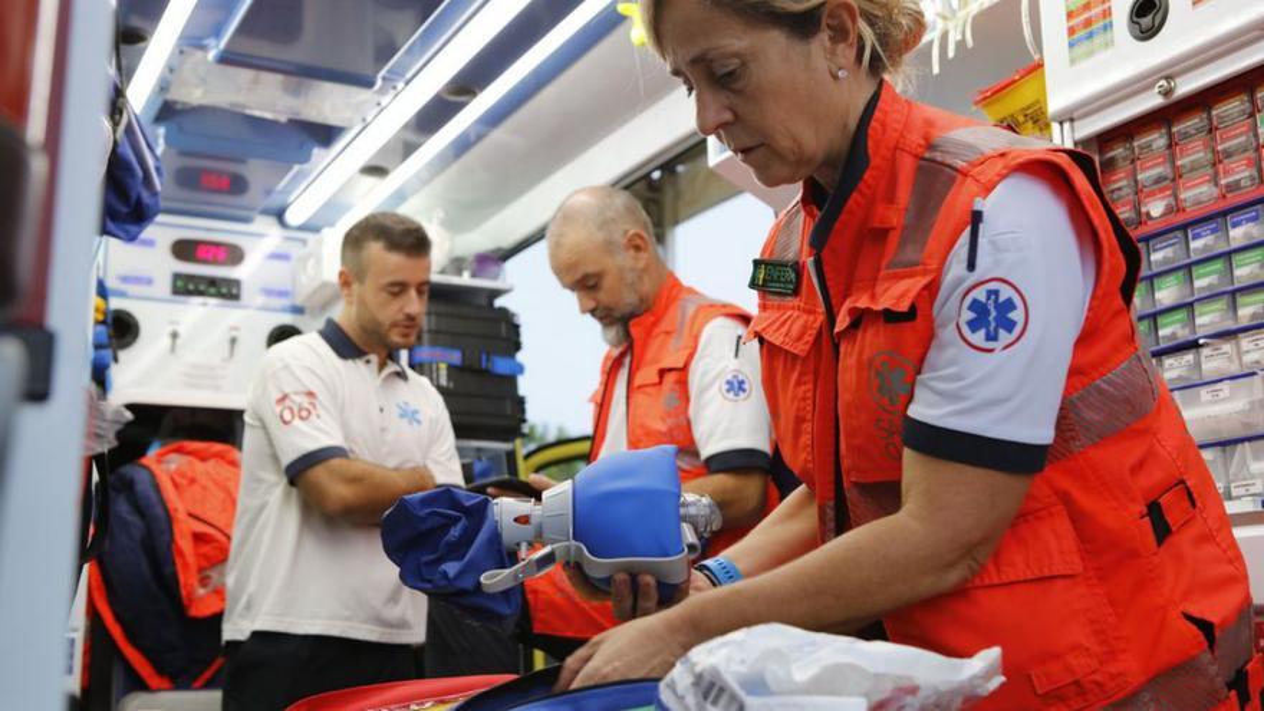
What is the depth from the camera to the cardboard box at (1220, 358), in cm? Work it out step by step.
Opposite edges: (1198, 362), (1240, 354)
Physical size parallel to the image plane ≈ 6.8 cm
Size in pixels = sqrt((1240 - 1198)^2 + (362 - 354)^2) = 43 px
Focal length ≈ 1250 px
Distance = focal length * physical size / size in pixels = 1250 * 6.8 / 43 = 197.7 cm
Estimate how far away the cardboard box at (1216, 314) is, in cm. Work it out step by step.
Opposite edges: (1193, 319), (1234, 309)
Physical size parallel to the image plane ≈ 7.0 cm
Size in pixels = sqrt((1234 - 1193)^2 + (319 - 309)^2) = 42 px
Distance = focal length * physical size / size in pixels = 1250 * 7.0 / 42 = 208.3 cm
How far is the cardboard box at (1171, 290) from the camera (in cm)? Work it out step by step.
Opposite edges: (1152, 292), (1190, 283)
Physical size parallel to the image plane ≈ 6.6 cm
Size in pixels = sqrt((1190 - 1152)^2 + (292 - 283)^2) = 39 px
Distance = focal length * physical size / size in pixels = 1250 * 6.6 / 39 = 211.5 cm
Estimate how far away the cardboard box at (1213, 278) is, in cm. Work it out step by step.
Opposite edges: (1190, 280), (1230, 271)
Physical size parallel to the image plane ≈ 6.7 cm
Size in pixels = sqrt((1230 - 1190)^2 + (280 - 271)^2) = 41 px
Distance = focal length * physical size / size in pixels = 1250 * 6.7 / 41 = 204.3 cm
